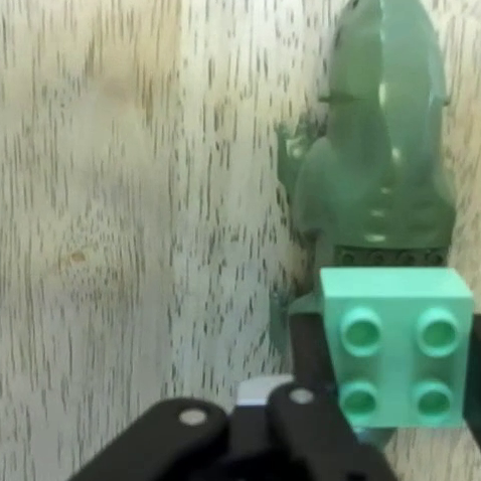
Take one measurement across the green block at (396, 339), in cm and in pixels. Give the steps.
Actual size ≈ 3.6 cm
Edges: (396, 268), (396, 427)
Size in the image = 427 − 268 = 159 px
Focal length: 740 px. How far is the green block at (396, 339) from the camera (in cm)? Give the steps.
Depth = focal length × actual size ÷ size in the image = 740 × 3.6 ÷ 159 = 16.8 cm
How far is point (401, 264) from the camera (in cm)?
19.1
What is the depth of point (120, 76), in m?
0.220
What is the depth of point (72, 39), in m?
0.215
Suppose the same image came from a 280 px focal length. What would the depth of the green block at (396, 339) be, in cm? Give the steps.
Depth = focal length × actual size ÷ size in the image = 280 × 3.6 ÷ 159 = 6.3 cm
